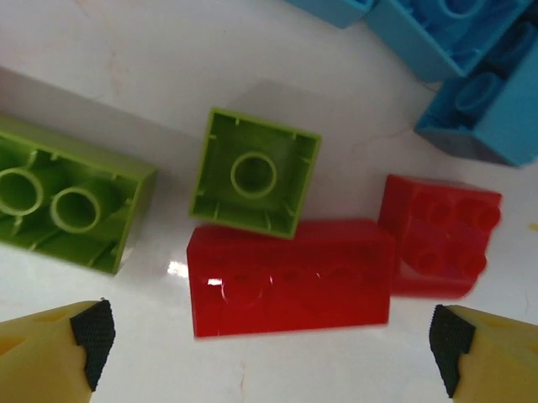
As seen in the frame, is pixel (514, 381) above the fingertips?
no
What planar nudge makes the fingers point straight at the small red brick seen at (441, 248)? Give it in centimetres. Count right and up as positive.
6, 1
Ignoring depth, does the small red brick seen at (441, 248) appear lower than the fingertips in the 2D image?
no
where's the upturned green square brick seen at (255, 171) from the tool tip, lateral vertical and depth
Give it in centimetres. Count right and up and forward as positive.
-1, 3, 3
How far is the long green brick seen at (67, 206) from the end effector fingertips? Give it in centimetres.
7
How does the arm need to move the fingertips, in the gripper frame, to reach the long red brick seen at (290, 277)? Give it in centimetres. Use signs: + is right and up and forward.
1, 1, 1
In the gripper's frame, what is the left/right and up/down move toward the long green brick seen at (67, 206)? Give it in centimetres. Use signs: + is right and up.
-6, 3
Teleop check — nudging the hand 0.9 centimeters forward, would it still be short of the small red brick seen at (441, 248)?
yes
